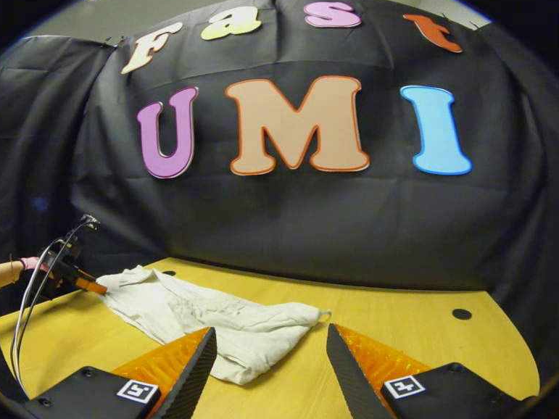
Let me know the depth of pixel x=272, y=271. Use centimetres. ~69.2cm
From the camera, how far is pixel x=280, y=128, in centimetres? ~58.7cm
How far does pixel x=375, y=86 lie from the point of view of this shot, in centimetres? ~50.7cm
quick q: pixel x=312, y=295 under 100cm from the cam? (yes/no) Yes
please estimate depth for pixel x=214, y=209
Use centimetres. ~69.0cm
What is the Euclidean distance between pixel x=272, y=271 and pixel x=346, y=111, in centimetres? ~56.8cm
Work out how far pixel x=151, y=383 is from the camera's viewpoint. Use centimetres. ~6.3cm
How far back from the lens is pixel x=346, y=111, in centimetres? ~53.9cm
